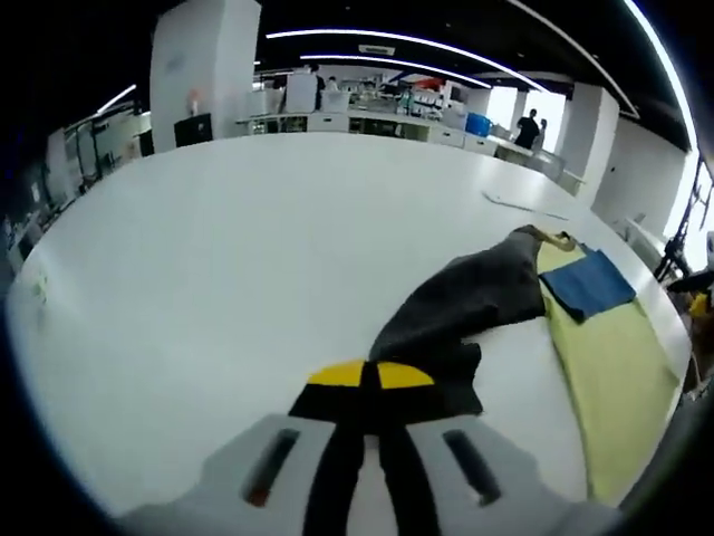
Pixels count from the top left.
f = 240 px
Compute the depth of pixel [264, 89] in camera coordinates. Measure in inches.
64.7
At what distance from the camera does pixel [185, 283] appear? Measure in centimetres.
18.8
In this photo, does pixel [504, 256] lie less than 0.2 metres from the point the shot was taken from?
No
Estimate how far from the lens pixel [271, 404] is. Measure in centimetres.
12.2
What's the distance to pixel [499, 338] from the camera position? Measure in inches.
7.0
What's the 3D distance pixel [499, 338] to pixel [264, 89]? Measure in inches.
99.0
